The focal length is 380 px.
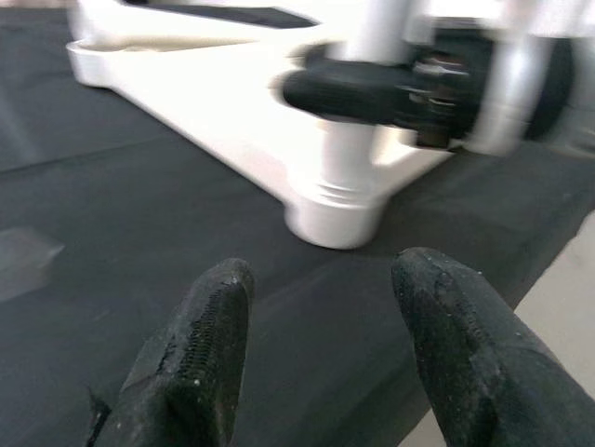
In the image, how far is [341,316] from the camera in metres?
0.20

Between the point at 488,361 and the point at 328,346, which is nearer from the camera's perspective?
the point at 488,361

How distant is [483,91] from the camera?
163mm

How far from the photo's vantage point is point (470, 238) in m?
0.27

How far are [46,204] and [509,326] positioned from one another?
267mm

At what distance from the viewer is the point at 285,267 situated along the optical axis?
22.4cm

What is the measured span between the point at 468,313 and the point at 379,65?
135mm

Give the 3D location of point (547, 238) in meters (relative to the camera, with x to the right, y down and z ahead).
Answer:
(0.200, 0.012, 0.303)

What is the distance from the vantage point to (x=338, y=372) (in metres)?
0.18

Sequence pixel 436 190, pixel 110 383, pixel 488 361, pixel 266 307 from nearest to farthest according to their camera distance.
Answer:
pixel 488 361, pixel 110 383, pixel 266 307, pixel 436 190

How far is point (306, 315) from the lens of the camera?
19.9cm

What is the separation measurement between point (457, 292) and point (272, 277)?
0.15m

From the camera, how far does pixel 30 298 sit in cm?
18.5

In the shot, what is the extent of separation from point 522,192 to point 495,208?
52 mm

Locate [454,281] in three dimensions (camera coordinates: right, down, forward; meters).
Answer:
(0.031, 0.012, 0.076)

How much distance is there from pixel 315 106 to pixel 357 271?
98 millimetres

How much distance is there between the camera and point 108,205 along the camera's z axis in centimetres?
24.9

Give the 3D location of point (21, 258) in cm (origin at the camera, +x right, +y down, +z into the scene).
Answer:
(-15.1, 1.9, 20.4)

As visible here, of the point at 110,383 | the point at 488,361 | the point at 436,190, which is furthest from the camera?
the point at 436,190

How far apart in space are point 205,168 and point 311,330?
0.16 metres

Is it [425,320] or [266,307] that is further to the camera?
[266,307]

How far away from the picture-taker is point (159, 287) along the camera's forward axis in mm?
201

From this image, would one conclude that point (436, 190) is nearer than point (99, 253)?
No
